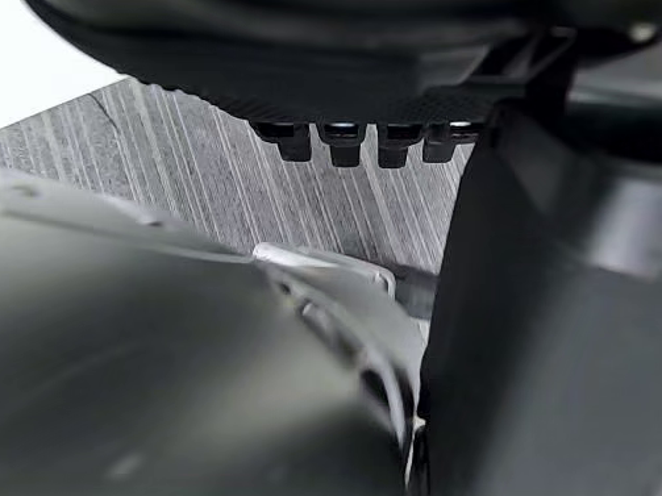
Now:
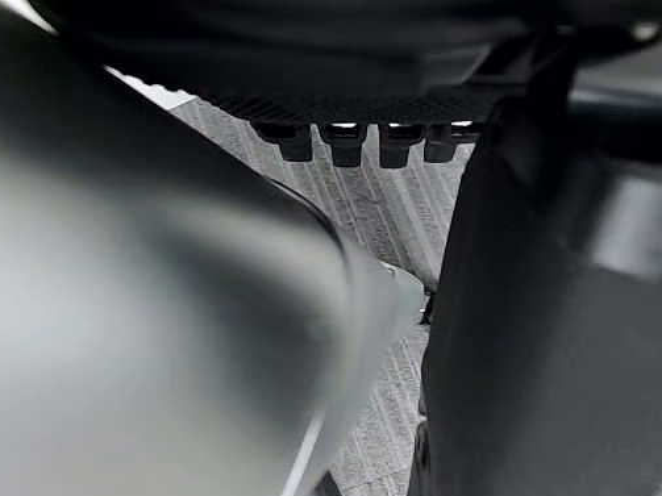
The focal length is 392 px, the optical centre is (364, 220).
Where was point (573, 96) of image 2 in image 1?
on the gripper
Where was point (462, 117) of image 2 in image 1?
on the gripper
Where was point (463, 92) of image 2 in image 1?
on the gripper
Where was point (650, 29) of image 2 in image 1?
on the gripper
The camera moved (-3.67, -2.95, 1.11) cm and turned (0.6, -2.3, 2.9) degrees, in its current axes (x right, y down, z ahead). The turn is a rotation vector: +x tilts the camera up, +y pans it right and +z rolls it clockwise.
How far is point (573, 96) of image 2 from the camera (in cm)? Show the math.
Match in image 1: it moves with the camera, so can't triangulate
Estimated depth ≈ 4.6 cm
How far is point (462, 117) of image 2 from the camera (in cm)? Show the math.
Match in image 1: it moves with the camera, so can't triangulate
Estimated depth ≈ 7.3 cm
